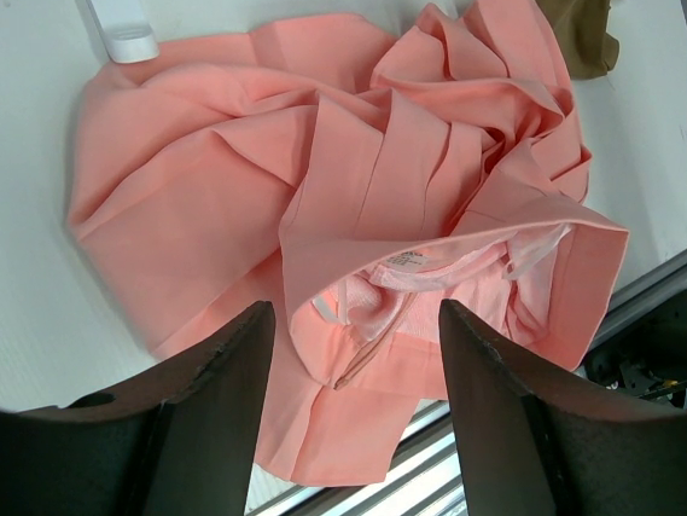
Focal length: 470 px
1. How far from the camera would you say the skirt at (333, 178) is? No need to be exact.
31 cm.
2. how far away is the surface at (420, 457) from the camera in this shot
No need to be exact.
39 cm.
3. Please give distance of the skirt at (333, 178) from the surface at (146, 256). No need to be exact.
13 cm.
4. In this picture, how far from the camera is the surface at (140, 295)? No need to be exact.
29 cm.
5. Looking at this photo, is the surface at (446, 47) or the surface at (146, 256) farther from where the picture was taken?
The surface at (446, 47).
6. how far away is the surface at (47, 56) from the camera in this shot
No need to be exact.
29 cm.
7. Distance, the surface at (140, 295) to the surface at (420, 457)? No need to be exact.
26 cm.
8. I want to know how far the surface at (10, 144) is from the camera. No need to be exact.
28 cm.
